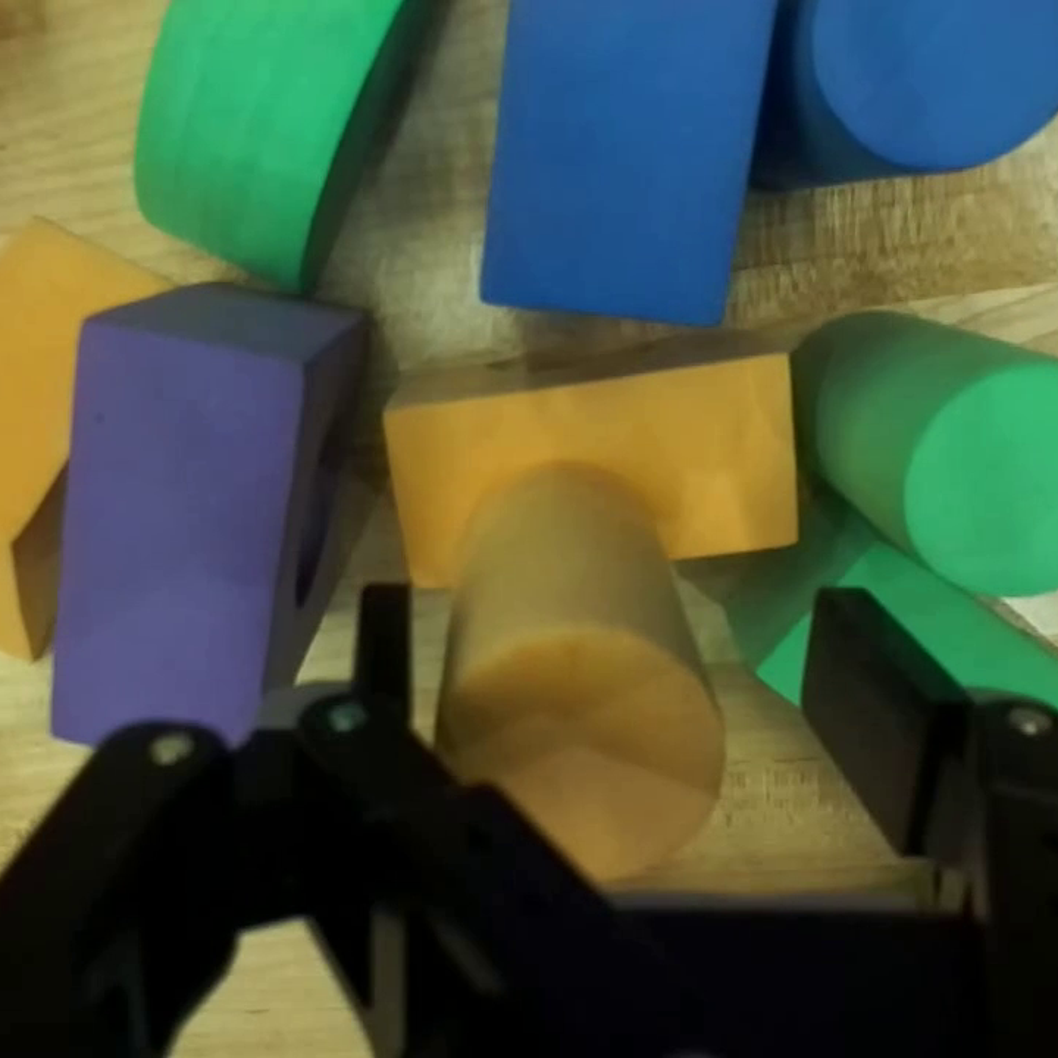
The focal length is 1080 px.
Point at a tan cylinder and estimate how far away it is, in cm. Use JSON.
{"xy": [575, 645], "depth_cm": 13.5}
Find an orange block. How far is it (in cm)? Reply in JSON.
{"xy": [700, 454], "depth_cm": 19.9}
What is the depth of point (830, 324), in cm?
22.6
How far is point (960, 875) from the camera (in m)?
0.12
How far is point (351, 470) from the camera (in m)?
0.24
